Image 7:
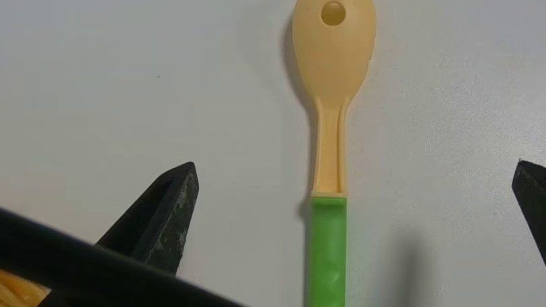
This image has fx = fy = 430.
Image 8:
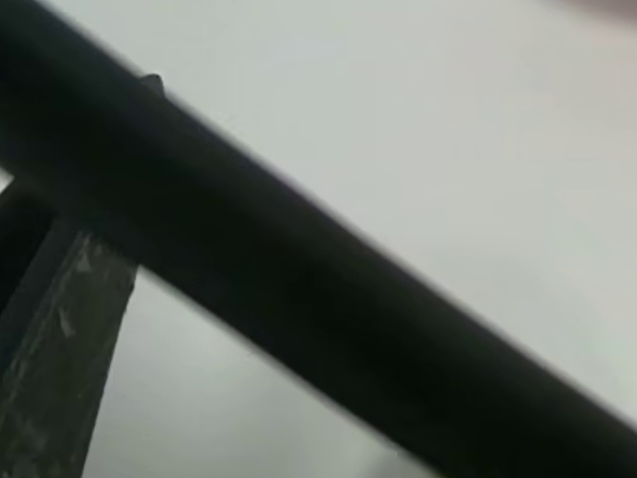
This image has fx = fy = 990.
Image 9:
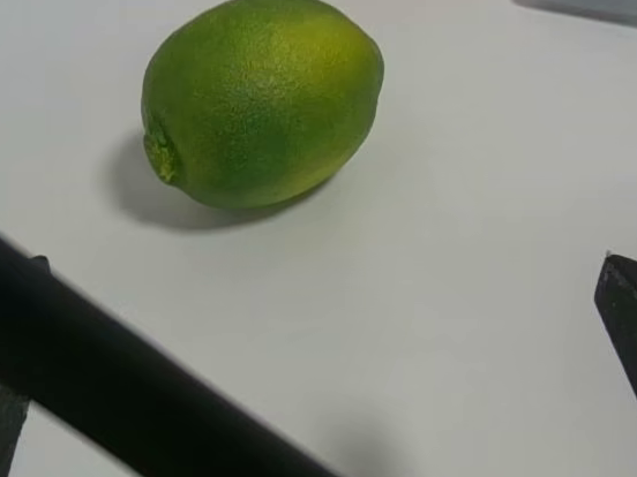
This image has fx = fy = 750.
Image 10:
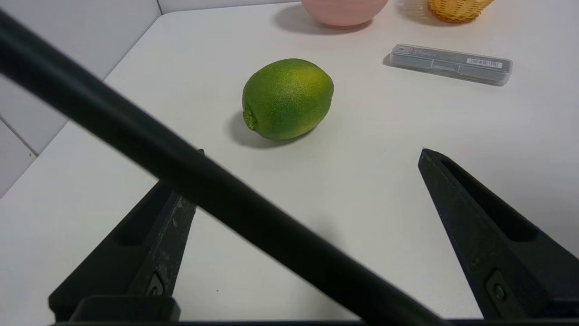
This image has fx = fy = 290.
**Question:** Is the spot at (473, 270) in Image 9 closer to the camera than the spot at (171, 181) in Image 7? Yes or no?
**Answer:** no

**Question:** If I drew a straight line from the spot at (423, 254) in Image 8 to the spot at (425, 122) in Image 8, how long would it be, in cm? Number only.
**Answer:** 6.2

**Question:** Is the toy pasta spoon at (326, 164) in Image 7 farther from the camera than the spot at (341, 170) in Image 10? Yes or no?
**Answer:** no

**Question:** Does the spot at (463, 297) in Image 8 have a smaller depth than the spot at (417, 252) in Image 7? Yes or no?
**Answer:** no

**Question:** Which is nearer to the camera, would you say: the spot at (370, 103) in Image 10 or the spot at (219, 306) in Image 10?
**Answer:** spot at (219, 306) in Image 10

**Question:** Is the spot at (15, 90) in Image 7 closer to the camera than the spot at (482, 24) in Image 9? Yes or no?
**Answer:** yes

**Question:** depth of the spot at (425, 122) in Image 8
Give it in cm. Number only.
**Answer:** 41.1

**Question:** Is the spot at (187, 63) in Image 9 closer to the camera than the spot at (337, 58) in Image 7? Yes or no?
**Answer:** no

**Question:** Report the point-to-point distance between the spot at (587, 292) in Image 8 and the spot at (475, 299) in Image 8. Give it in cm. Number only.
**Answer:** 4.1

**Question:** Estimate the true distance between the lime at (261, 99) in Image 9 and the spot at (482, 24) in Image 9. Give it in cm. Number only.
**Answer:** 16.6

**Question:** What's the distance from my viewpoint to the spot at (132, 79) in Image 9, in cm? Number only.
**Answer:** 32.9

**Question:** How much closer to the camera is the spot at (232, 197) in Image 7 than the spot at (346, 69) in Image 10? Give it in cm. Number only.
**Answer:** 16.2

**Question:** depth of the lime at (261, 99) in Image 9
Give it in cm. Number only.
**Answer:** 22.1

